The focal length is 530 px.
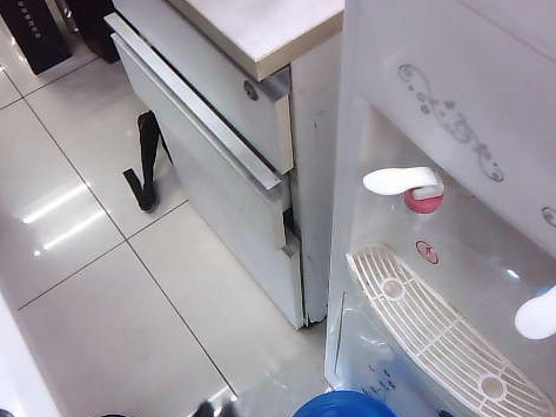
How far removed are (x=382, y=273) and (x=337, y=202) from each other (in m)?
0.093

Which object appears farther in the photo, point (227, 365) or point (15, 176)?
point (15, 176)

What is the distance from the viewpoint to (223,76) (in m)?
0.591

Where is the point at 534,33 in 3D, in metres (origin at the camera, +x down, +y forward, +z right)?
(-0.075, 0.232, 0.109)

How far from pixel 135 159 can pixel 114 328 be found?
49.3 centimetres

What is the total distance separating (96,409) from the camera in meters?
1.103

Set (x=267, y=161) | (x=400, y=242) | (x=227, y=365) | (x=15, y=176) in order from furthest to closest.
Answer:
(x=15, y=176) → (x=227, y=365) → (x=267, y=161) → (x=400, y=242)

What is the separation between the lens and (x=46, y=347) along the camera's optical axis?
3.885 ft

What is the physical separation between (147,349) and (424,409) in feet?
2.308

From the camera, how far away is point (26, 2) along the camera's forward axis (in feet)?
4.933

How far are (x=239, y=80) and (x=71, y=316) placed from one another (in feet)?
2.875

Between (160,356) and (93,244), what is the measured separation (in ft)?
1.173

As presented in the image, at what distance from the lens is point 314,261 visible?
873 millimetres

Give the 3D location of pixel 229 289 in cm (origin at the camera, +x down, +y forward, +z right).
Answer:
(18.7, 122.8, -11.1)

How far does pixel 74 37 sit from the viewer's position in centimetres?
174.6

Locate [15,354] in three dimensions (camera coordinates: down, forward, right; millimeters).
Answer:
(92, 336, -166)

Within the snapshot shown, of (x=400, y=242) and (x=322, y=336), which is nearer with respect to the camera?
(x=400, y=242)

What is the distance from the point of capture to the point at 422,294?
528 mm

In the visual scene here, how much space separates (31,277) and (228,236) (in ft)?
1.730

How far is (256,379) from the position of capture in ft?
3.657

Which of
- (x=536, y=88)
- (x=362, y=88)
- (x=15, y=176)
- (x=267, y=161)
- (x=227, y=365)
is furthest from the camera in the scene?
(x=15, y=176)

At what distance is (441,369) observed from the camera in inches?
19.35

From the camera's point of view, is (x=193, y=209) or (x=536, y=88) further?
(x=193, y=209)
